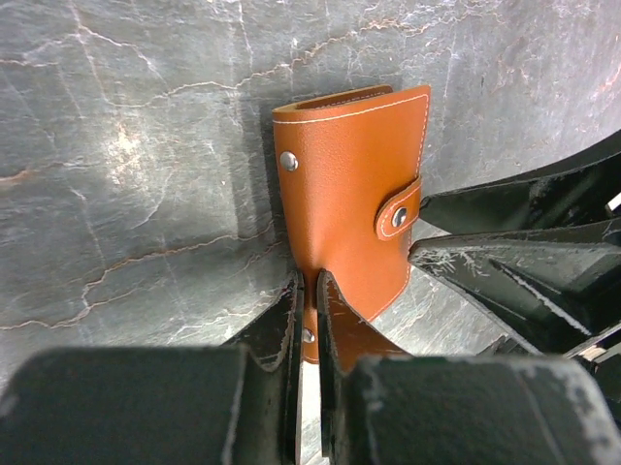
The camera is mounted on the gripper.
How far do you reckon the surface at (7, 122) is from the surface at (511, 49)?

~0.269 m

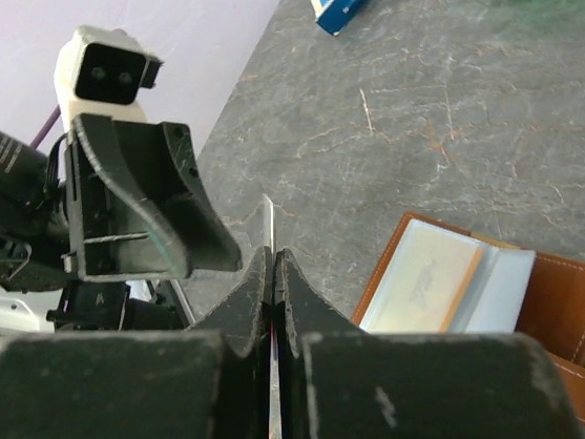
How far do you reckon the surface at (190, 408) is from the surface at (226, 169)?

~0.595 m

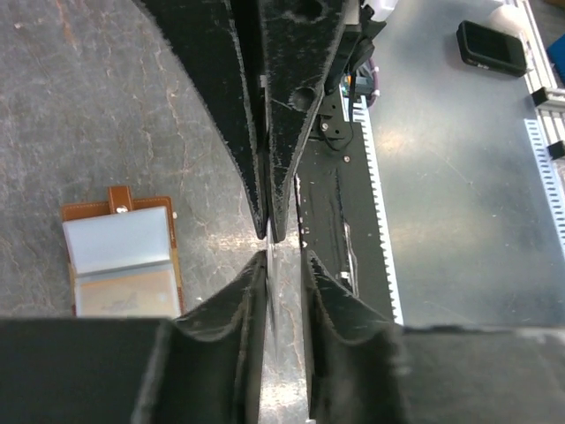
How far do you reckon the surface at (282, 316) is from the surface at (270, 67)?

~0.346 m

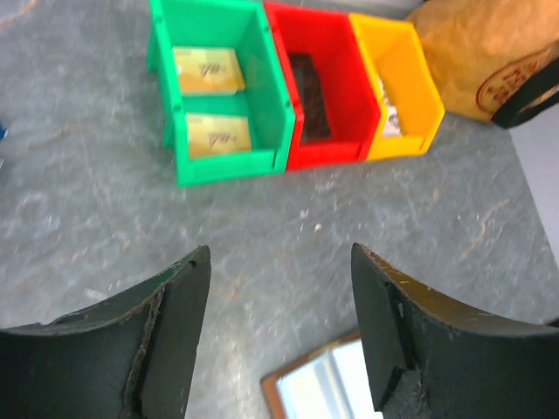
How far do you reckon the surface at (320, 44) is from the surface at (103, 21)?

~0.260 m

